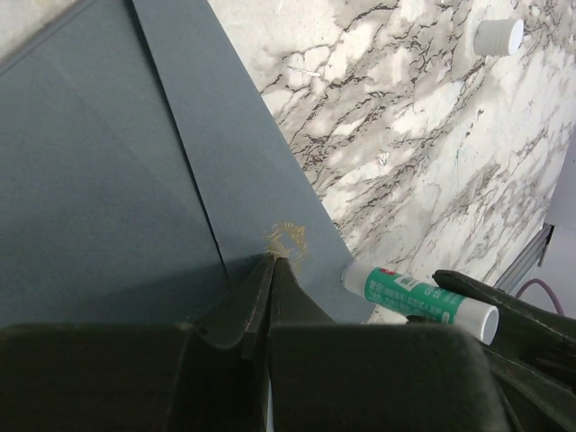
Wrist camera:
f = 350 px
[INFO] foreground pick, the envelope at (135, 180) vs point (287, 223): The envelope at (135, 180).
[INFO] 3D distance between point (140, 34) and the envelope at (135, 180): 3.8 centimetres.
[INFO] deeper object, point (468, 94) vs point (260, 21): Point (468, 94).
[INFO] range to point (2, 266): 8.6 centimetres.
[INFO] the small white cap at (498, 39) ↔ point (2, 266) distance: 25.9 centimetres.
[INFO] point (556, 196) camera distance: 59.7 centimetres.
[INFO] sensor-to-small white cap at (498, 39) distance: 20.8 centimetres.
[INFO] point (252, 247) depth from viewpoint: 14.2 centimetres.
